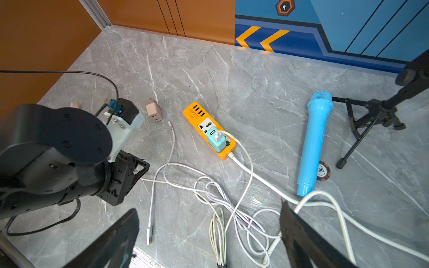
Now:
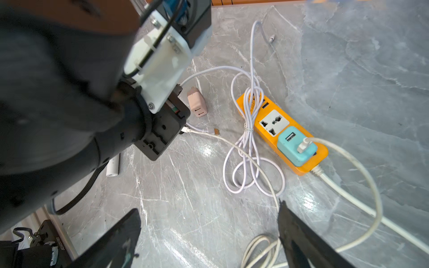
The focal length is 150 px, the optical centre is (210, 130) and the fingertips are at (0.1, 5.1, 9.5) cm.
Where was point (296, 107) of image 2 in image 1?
[223, 116]
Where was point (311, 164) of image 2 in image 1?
[226, 151]
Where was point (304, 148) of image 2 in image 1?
[217, 137]
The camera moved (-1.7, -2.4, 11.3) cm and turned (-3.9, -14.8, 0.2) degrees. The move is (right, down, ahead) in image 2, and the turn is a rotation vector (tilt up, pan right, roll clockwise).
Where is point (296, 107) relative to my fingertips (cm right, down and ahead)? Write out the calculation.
Same point in image 1: (223, 116)
Lens distortion: small
Corrected for the turn = (223, 116) rotated by (3.9, 14.8, -0.2) degrees = (264, 104)
Disparity in x = 264 − 296 = -32 px
Pixels from centre = 264 − 210 = 54 px
Depth = (focal length × move right − pixels from centre × move ahead) ÷ disparity = (150 × (-1.7) − 54 × 11.3) ÷ (-32) = (-255 − 610.2) ÷ (-32) = -865.2 ÷ (-32) = 27.0 cm
Right of the camera = (x − centre x) × depth ÷ focal length = (296 − 210) × 27.0 ÷ 150 = 15.5 cm
Down from the camera = (y − centre y) × depth ÷ focal length = (107 − 130) × 27.0 ÷ 150 = -4.1 cm
From the fingertips = (right, down, depth) − fingertips = (15.5, -4.1, 27.0) − (0.1, 5.1, 9.5) = (15.4, -9.2, 17.5) cm
Between the fingers? no
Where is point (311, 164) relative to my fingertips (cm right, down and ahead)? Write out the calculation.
Same point in image 1: (226, 151)
Lens distortion: small
Corrected for the turn = (226, 151) rotated by (3.9, 14.8, -0.2) degrees = (267, 141)
Disparity in x = 267 − 311 = -44 px
Pixels from centre = 267 − 210 = 57 px
Depth = (focal length × move right − pixels from centre × move ahead) ÷ disparity = (150 × (-1.7) − 57 × 11.3) ÷ (-44) = (-255 − 644.1) ÷ (-44) = -899.1 ÷ (-44) = 20.4 cm
Right of the camera ≈ 13.8 cm
Down from the camera ≈ 4.3 cm
From the fingertips = (right, down, depth) − fingertips = (13.8, 4.3, 20.4) − (0.1, 5.1, 9.5) = (13.7, -0.8, 10.9) cm
Between the fingers? no
